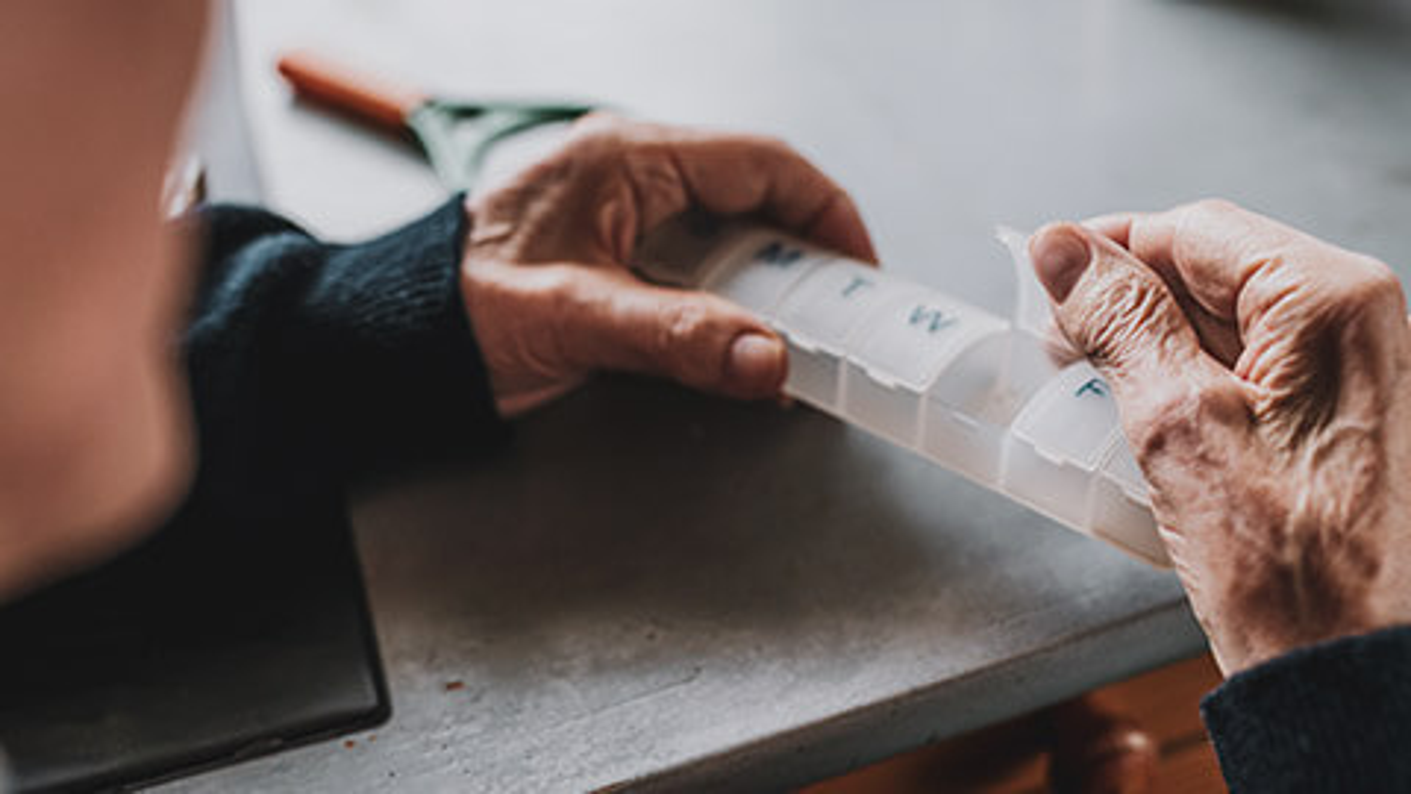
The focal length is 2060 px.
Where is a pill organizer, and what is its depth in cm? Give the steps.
Pixel: (930, 369)
Edge pixels: (665, 227), (1147, 492)
Size in pixels = √((1147 - 665)² + (492 - 227)²) = 550 px
True size ≈ 12.5 cm
Distance = focal length × true size / size in pixels = 2060 × 12.5 / 550 = 46.8 cm
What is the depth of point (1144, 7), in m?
0.651
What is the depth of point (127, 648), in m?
0.452
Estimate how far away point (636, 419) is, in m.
0.509
